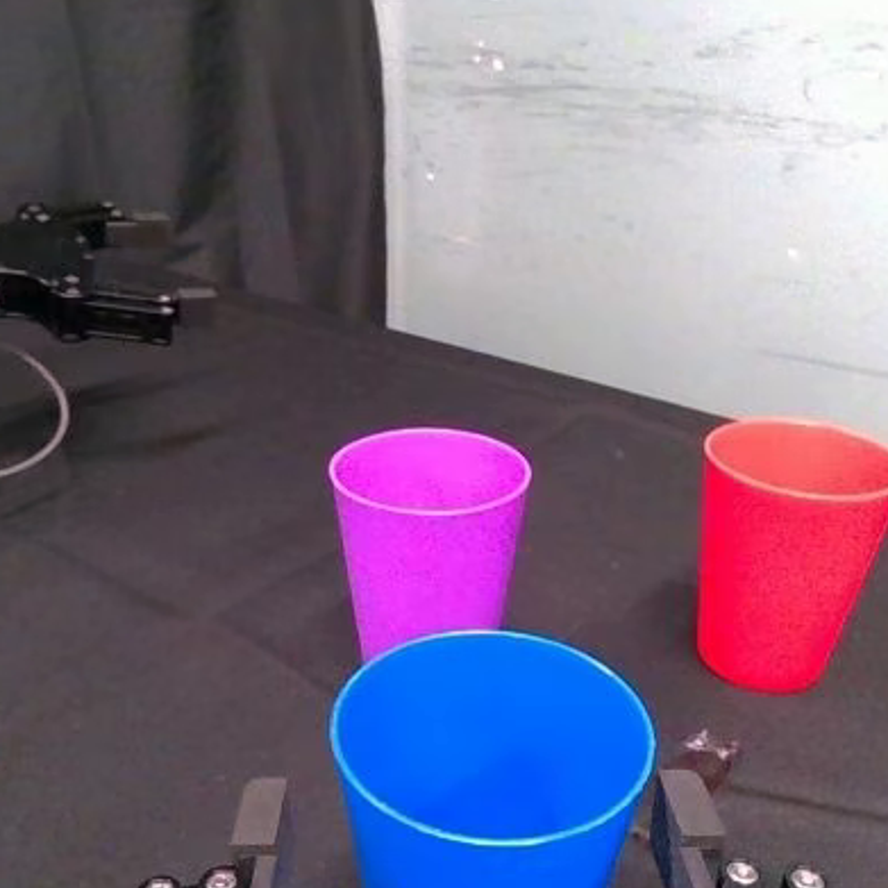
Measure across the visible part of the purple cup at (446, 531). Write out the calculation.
True span ~ 5.6 cm
Edges: (344, 551), (520, 518)
Apparent span = sqrt((520 - 344)**2 + (551 - 518)**2) = 179 px
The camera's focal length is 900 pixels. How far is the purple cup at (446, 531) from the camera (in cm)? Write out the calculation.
Distance from the camera = focal length * true span / apparent span = 900 * 5.6 / 179 = 28.2 cm
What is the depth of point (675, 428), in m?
0.526
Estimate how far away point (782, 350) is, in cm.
79.3
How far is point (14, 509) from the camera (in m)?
0.432
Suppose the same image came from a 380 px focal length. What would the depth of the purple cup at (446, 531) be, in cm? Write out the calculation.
Distance from the camera = focal length * true span / apparent span = 380 * 5.6 / 179 = 11.9 cm
